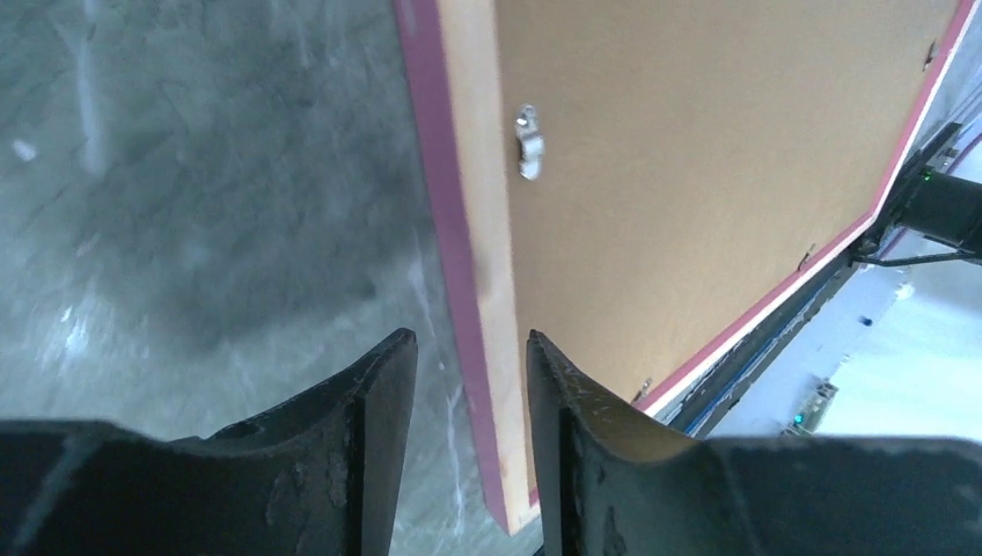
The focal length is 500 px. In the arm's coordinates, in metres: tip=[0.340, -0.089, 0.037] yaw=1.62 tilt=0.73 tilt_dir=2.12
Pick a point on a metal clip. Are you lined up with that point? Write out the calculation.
Metal clip: pixel (526, 122)
Spot straight below the gripper: (416, 294)
Offset right in the image ≈ 0.036 m
Offset up in the image ≈ 0.055 m
Image right, in the arm's axes = (cos(yaw), sin(yaw)) = (cos(1.62), sin(1.62)) = (-0.049, 0.999)
Image up, in the arm's axes = (-sin(yaw), cos(yaw)) = (-0.999, -0.049)
Move = offset right × image right + offset up × image up = 0.036 × (-0.049, 0.999) + 0.055 × (-0.999, -0.049) = (-0.057, 0.033) m
New position = tip + move = (0.340, -0.089) + (-0.057, 0.033) = (0.283, -0.056) m
Length of the move = √((-0.057)² + 0.033²) = 0.066 m
Lined up (within 0.02 m)? 0.066 ≥ 0.02, so no
